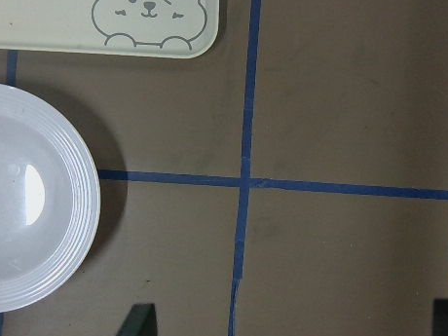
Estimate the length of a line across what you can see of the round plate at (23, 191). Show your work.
Physical size ≈ 21.4 cm
Edges: (22, 91), (22, 306)
Size in the image = 306 − 91 = 215 px
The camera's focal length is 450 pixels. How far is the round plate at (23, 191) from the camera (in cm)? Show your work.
Depth = focal length × physical size / size in the image = 450 × 21.4 / 215 = 44.8 cm
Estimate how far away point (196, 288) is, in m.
0.480
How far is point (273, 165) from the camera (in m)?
0.478
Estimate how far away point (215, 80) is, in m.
0.472
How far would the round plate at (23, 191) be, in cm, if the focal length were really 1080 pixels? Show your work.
Depth = focal length × physical size / size in the image = 1080 × 21.4 / 215 = 107.5 cm
